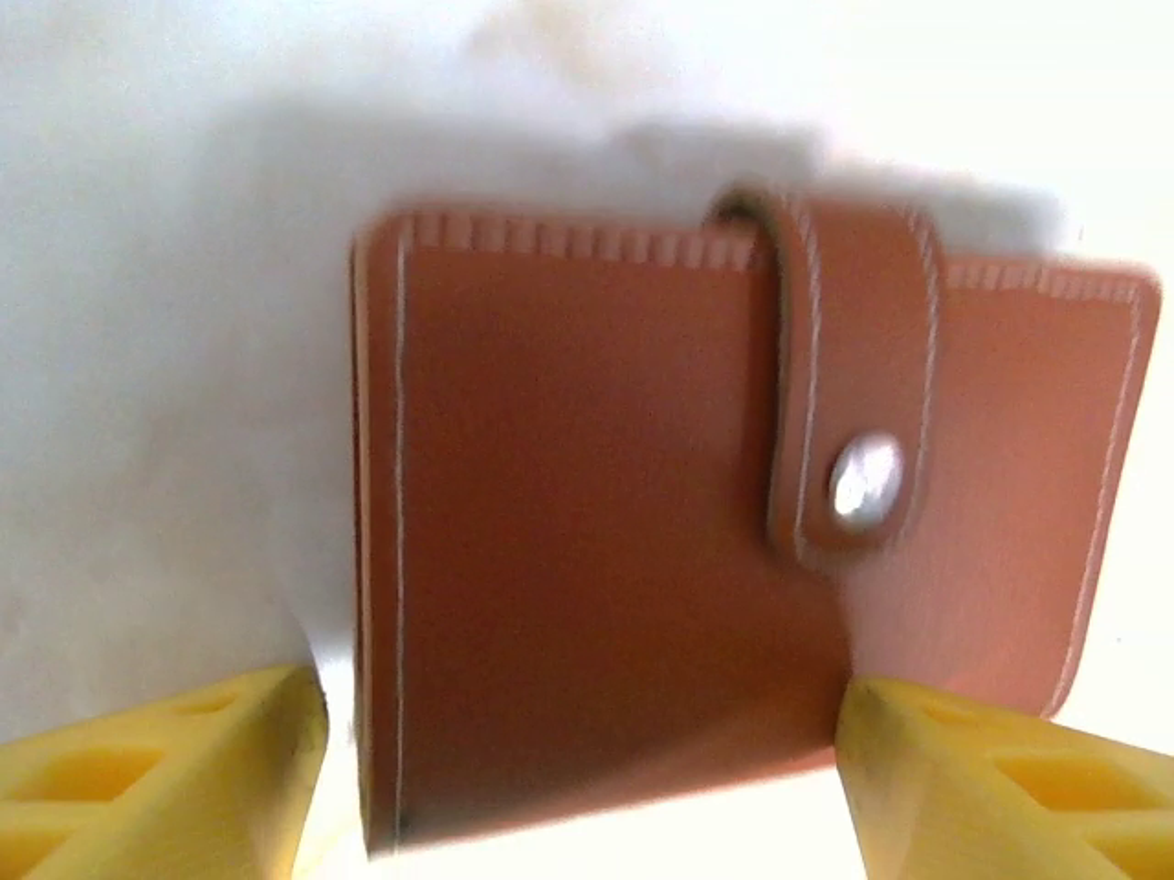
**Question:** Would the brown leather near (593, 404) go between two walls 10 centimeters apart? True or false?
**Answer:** True.

